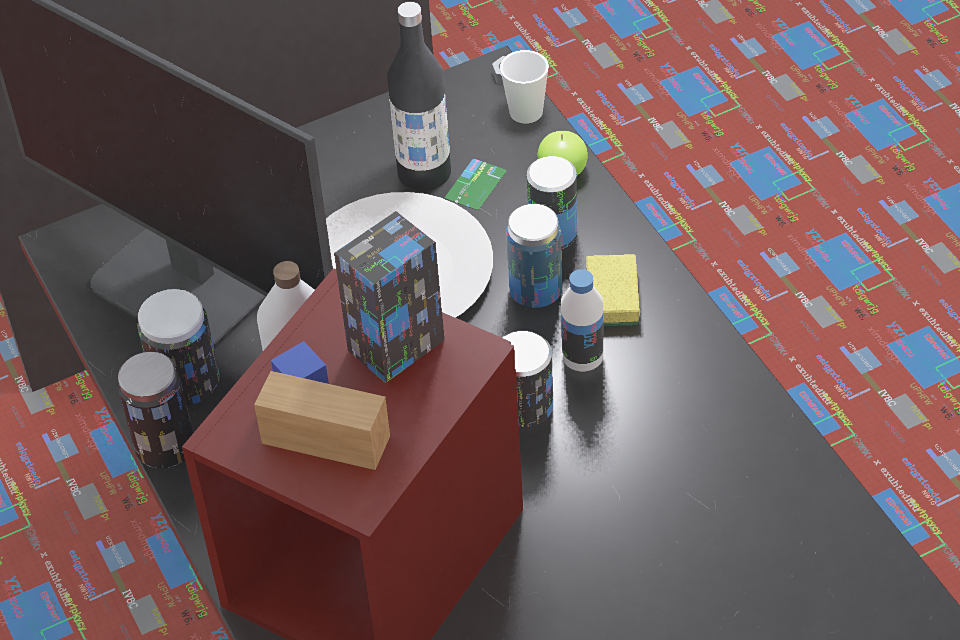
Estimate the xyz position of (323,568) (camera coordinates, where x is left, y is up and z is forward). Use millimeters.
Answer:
(189, -300, 2663)

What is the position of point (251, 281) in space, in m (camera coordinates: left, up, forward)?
(0.296, 0.050, 2.860)

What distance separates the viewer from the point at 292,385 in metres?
2.374

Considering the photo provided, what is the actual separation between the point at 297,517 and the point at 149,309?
327 millimetres

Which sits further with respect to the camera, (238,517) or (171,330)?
(171,330)

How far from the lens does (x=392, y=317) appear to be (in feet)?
7.853

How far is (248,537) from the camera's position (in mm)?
2613

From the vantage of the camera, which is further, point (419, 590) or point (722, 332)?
point (722, 332)

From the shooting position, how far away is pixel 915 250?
3862 millimetres

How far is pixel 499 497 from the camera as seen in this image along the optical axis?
2630 millimetres

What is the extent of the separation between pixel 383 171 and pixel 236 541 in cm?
72.4

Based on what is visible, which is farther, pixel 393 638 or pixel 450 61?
pixel 450 61

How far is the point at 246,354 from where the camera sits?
114.50 inches

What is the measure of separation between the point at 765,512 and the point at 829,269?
121.2 centimetres

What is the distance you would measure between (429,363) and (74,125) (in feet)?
2.294

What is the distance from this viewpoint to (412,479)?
236.9cm

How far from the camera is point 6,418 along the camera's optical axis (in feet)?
12.171
